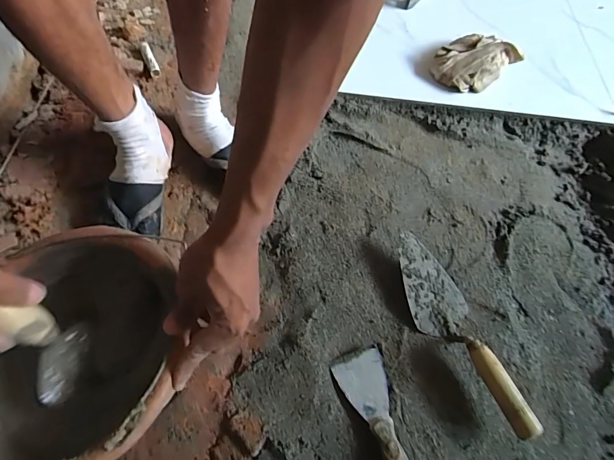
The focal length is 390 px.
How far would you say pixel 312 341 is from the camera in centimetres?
57.2

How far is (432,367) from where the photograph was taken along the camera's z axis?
55.7 centimetres

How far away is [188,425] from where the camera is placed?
0.511m

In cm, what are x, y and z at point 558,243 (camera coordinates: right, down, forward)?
(43.1, 2.4, 67.2)

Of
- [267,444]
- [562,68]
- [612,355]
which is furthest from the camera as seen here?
[562,68]

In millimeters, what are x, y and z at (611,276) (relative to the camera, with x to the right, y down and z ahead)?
(494, 76, 637)

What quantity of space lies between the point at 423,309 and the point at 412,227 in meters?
0.151

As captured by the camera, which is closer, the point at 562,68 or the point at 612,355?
the point at 612,355

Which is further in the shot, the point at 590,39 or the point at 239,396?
the point at 590,39

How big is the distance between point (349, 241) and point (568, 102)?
0.583 metres

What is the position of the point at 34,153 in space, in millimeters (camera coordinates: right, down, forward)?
(-471, -132, 678)

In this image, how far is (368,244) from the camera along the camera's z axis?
2.150 feet

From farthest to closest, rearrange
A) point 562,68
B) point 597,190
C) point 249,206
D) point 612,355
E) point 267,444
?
point 562,68 → point 597,190 → point 612,355 → point 267,444 → point 249,206

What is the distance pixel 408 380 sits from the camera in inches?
21.48

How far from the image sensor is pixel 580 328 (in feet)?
1.977

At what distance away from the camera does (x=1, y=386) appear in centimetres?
41.0

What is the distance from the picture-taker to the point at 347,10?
0.239m

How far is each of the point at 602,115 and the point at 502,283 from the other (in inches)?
17.23

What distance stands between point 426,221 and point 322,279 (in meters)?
0.216

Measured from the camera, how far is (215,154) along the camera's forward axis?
66.5 centimetres

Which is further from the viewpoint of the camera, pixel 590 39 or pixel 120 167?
pixel 590 39

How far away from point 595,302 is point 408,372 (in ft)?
1.092

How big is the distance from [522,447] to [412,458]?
0.153 metres
